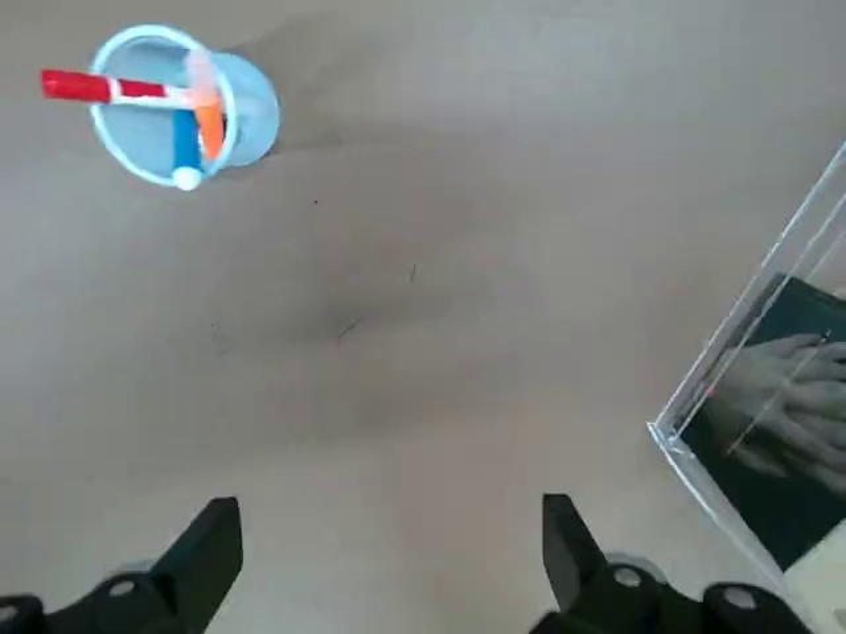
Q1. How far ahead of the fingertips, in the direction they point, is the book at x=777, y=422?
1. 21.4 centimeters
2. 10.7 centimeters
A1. 1. 21.4 centimeters

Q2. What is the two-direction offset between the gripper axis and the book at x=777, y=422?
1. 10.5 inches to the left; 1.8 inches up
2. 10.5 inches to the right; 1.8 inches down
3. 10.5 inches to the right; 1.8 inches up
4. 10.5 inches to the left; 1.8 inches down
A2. 2. 10.5 inches to the right; 1.8 inches down

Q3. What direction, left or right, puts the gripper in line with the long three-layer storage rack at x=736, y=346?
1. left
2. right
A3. 2. right

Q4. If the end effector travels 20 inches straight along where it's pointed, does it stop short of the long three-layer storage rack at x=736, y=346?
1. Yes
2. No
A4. 2. No

